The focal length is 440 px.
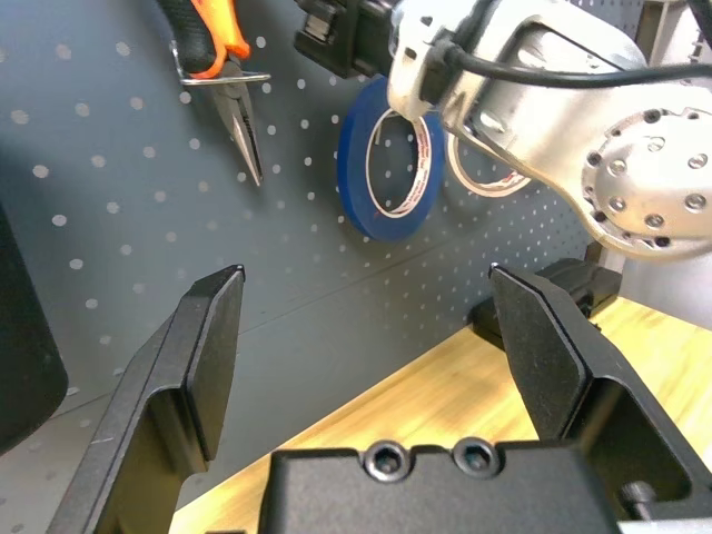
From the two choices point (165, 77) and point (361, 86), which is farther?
point (361, 86)

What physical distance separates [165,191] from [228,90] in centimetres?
6.3

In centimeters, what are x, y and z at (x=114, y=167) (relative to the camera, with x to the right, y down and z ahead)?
(-11.7, -4.9, 21.2)

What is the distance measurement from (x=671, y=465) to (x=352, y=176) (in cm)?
25.2

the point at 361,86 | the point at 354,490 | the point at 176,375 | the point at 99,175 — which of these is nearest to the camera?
the point at 354,490

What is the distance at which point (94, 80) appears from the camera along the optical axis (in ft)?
0.640

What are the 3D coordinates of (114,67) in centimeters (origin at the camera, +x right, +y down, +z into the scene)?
(-11.0, -9.2, 19.8)

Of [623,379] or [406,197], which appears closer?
[623,379]

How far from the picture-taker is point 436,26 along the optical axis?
0.512 feet

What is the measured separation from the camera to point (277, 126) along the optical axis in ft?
0.861

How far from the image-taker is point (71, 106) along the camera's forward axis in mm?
193

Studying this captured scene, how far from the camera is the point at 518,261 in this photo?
53.7 cm

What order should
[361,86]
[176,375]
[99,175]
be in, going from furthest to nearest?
[361,86], [99,175], [176,375]

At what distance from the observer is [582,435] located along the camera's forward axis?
3.49 inches

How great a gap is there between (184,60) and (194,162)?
0.055 metres

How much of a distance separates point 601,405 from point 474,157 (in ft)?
1.164

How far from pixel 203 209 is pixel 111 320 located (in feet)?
0.254

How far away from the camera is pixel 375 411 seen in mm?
408

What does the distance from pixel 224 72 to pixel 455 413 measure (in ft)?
1.118

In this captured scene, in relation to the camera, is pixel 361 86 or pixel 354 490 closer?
pixel 354 490

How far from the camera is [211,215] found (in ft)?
0.829

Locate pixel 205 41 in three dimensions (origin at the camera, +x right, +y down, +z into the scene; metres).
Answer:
(-0.066, -0.099, 0.190)

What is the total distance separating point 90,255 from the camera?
0.715 ft
